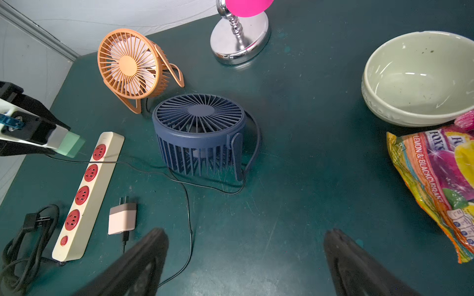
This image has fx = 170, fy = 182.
Would a leftward sideways sweep of the gripper, in the camera's view, be the direction that could clip the cream power strip?
=> yes
In a mirror-image copy of this picture, where would the navy desk fan at column 198, row 122 be relative to the cream power strip: left or right?
=> left
Cropping away the upper part of the picture bit by bit, which of the navy desk fan at column 198, row 122 or the cream power strip is the last to remain?
=> the cream power strip
Of the navy desk fan at column 198, row 122 and the cream power strip, is the navy desk fan at column 198, row 122 the one that isn't nearer the camera?
=> no
If a depth cutoff kept only the closer of the navy desk fan at column 198, row 122 and the cream power strip, would the navy desk fan at column 198, row 122 be cut out?
=> no
